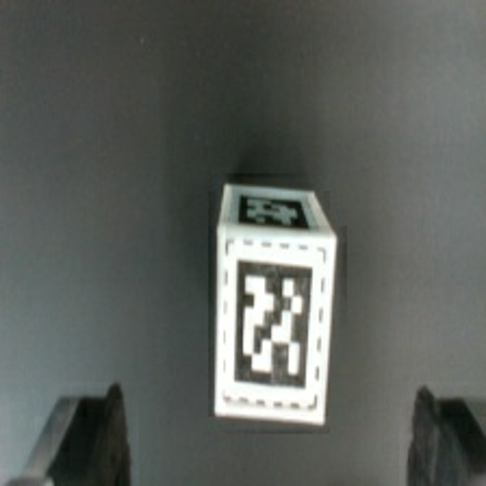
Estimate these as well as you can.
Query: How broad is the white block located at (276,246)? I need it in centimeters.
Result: 3.0
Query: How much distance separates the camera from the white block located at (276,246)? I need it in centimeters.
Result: 8.8
